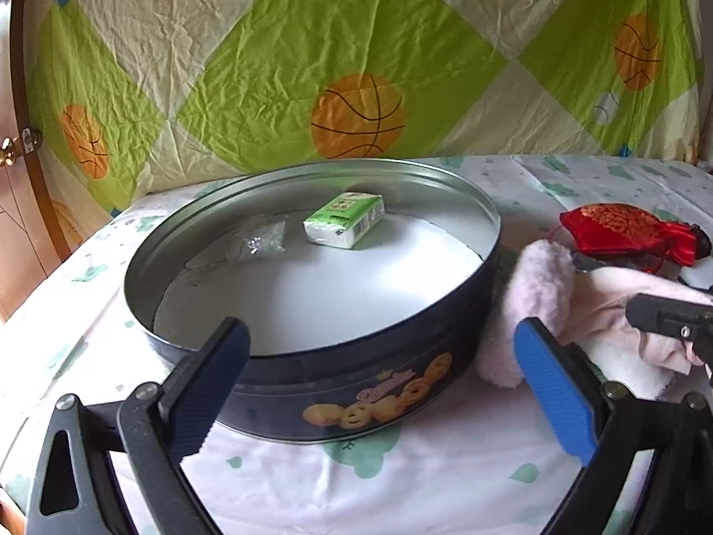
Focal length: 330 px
Q1. When you look at this photo, can you tell me which of the two, the round cookie tin or the green tissue pack, is positioned farther away from the camera that took it?
A1. green tissue pack

Q2. What is the longest dimension of the green tissue pack in m? Roughly is fine.
A2. 0.08

Q3. Estimate the true distance between the green tissue pack at pixel column 344, row 220 and the round cookie tin at pixel column 336, row 377. Report lengths in m. Roughly is fine.
A3. 0.18

